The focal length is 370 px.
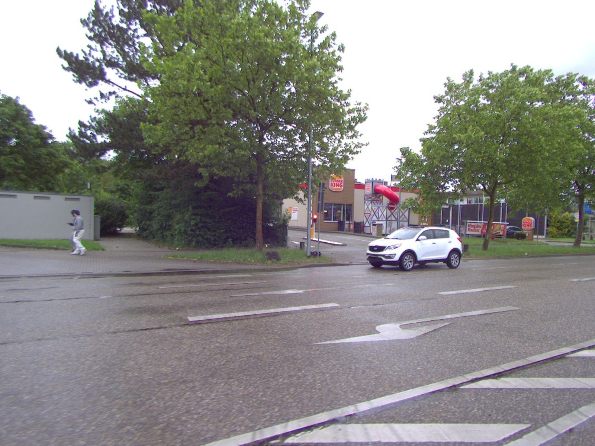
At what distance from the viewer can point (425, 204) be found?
26.2 metres

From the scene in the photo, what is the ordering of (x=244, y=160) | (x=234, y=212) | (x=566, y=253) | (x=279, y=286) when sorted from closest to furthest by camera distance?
(x=279, y=286) < (x=244, y=160) < (x=234, y=212) < (x=566, y=253)

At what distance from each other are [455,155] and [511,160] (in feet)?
11.4

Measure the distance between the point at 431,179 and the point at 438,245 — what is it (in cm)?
915

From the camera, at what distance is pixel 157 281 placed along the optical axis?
929 centimetres

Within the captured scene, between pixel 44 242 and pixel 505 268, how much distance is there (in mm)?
19252

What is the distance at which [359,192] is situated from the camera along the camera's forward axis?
41020 mm

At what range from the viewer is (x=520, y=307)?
6996 millimetres

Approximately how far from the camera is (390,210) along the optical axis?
32.9m

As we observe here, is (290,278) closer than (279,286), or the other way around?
(279,286)

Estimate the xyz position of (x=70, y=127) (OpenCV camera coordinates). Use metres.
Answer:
(-11.78, -4.77, 18.81)

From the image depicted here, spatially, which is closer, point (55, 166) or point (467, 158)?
point (467, 158)

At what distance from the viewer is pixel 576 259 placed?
59.8 feet

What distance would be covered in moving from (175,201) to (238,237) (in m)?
5.38

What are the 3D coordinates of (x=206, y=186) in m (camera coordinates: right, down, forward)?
(-5.08, -1.94, 20.37)

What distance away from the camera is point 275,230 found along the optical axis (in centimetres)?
2198

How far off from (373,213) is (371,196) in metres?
1.85

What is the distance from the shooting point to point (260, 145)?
15288 millimetres

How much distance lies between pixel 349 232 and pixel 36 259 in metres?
24.5

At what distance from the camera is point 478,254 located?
20.7m

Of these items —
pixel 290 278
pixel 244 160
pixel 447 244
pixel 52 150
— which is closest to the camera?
pixel 290 278

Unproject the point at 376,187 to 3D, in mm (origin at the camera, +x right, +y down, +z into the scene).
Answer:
(7353, -3190, 34481)

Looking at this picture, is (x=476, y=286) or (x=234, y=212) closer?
(x=476, y=286)
